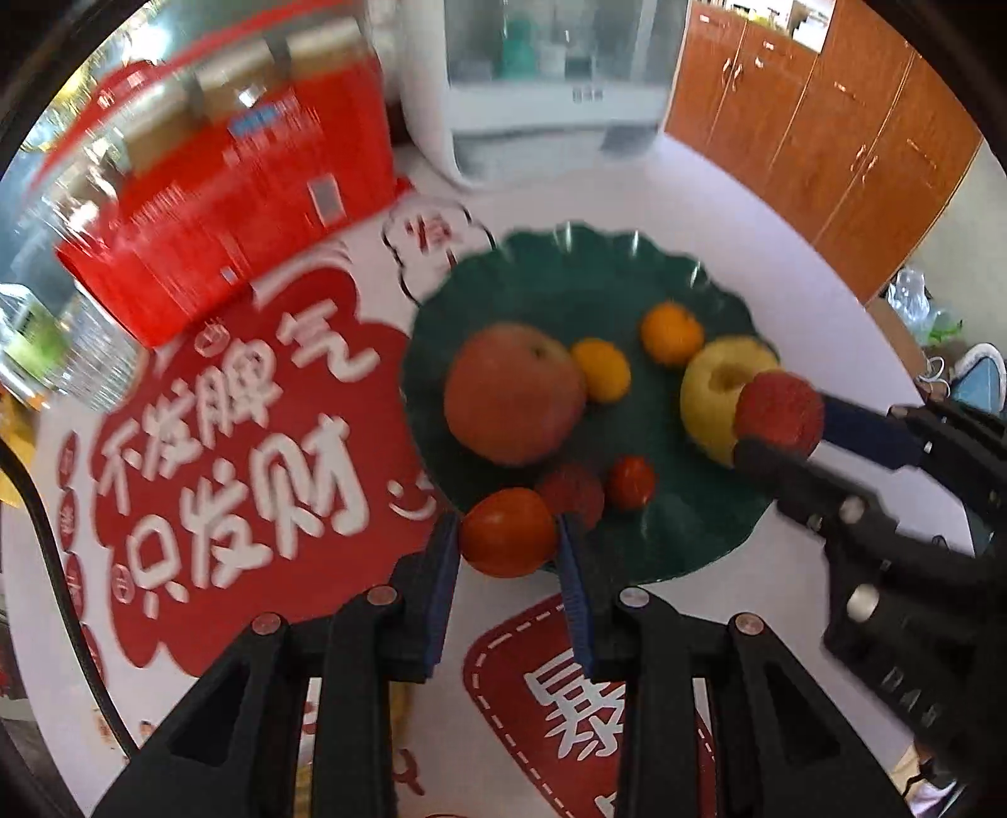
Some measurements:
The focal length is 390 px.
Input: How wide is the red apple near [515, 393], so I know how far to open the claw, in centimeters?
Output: 6.2 centimeters
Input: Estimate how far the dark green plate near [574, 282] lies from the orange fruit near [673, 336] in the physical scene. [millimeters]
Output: 82 millimeters
